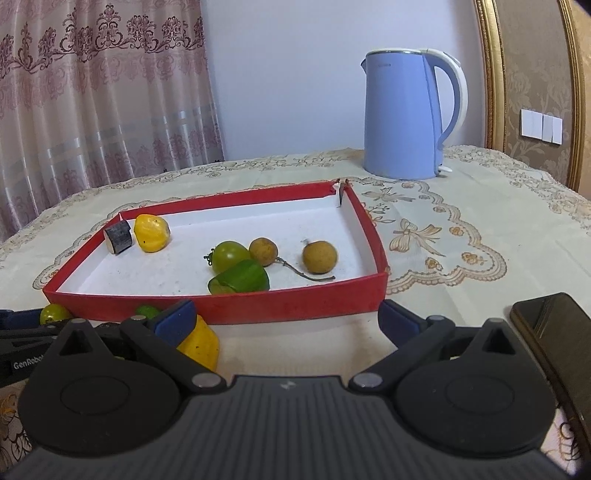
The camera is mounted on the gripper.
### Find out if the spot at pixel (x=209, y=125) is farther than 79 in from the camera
No

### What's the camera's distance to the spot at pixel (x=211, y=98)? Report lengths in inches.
49.3

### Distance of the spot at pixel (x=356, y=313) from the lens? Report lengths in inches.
7.4

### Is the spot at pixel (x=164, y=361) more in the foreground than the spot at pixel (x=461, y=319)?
Yes

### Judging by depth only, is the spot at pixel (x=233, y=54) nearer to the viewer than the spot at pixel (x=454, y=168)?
No

